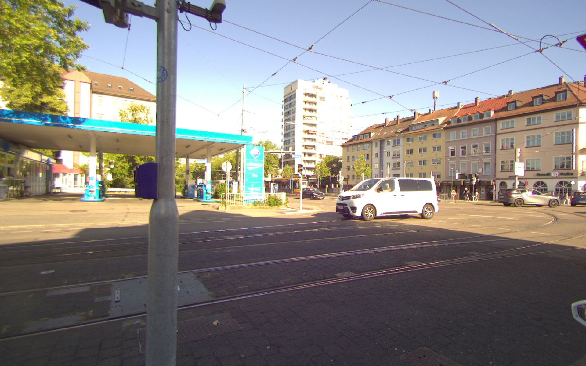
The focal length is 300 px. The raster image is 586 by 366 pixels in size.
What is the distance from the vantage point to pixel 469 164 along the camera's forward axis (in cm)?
5882

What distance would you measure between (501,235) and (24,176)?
30.9m

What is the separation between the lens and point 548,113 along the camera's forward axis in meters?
48.0

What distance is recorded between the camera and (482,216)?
14416 mm

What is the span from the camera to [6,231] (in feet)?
29.5

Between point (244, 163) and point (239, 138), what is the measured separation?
479cm

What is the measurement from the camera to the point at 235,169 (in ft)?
111

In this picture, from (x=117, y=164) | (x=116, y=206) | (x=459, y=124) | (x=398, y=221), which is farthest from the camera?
(x=459, y=124)

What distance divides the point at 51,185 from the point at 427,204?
43.5 meters

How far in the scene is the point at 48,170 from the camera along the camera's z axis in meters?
37.3

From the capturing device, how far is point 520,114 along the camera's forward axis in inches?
2020

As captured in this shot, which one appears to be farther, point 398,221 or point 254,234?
point 398,221

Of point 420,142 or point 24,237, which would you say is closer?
point 24,237

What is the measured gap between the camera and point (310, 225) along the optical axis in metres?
10.3

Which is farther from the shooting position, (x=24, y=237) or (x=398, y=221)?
(x=398, y=221)

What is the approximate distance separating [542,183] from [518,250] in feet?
191

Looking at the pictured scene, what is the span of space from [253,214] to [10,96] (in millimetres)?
46712

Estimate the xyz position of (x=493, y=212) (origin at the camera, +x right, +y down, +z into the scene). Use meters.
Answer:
(10.90, 1.45, 16.50)

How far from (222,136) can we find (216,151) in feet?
29.4

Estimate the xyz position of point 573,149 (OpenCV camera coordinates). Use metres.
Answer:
(41.86, -5.19, 45.25)

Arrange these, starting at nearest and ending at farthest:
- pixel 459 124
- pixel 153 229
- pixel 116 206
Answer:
pixel 153 229, pixel 116 206, pixel 459 124

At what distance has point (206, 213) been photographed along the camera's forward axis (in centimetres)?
1527

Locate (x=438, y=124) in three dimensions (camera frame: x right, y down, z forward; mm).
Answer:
(30535, -12461, 64034)
